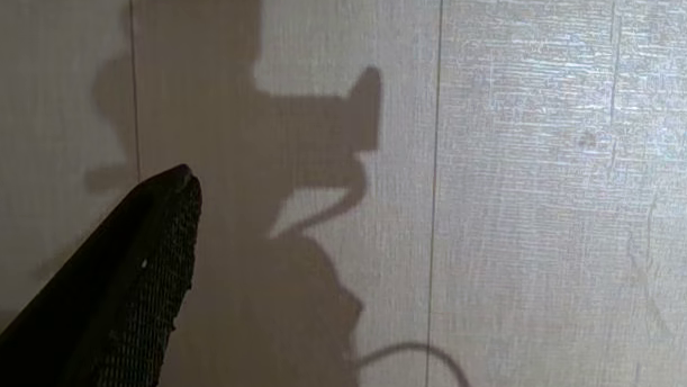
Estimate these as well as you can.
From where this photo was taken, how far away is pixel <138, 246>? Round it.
I'd estimate 10 centimetres.
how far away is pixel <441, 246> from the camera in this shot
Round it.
The camera is 49 centimetres from pixel <441, 246>.
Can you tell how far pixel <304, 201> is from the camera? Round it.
Pixel <304, 201> sits about 49 centimetres away.
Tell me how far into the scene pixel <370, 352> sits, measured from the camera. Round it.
That's 51 centimetres.
